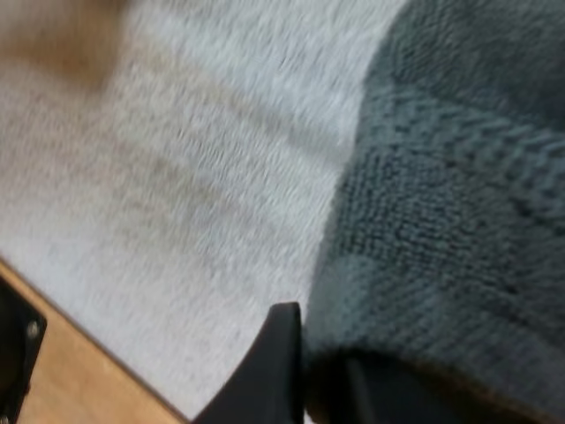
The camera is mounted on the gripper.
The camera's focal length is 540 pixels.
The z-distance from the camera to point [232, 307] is 10 in.
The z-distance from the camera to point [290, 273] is 10 in.
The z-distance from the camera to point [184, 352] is 11 in.
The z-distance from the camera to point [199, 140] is 11 in.
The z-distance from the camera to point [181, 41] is 11 in.
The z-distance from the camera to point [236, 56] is 10 in.
